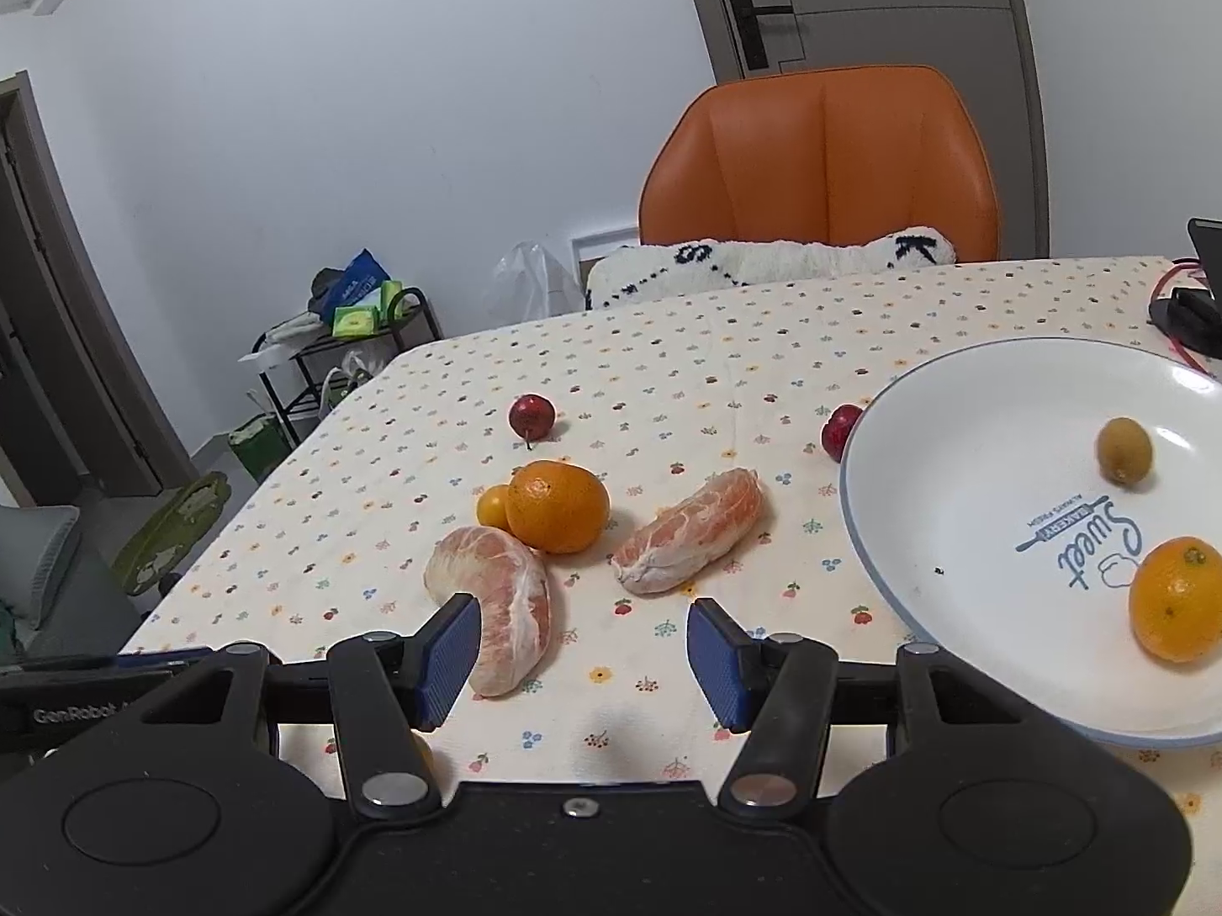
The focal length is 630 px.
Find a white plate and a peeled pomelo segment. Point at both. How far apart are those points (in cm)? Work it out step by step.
White plate: pixel (971, 474), depth ~ 22.1 cm
Peeled pomelo segment: pixel (695, 532), depth ~ 23.0 cm
Difference across the image ~ 11.9 cm
Depth difference = 23.0 - 22.1 = 0.9 cm
Straight-line distance = sqrt(difference across the image**2 + depth difference**2) = sqrt(11.9**2 + 0.9**2) = 11.9 cm
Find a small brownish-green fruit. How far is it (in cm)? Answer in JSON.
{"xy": [1120, 444], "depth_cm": 17.7}
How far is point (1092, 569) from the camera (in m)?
0.165
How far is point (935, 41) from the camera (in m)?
1.145
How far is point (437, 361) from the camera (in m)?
0.527
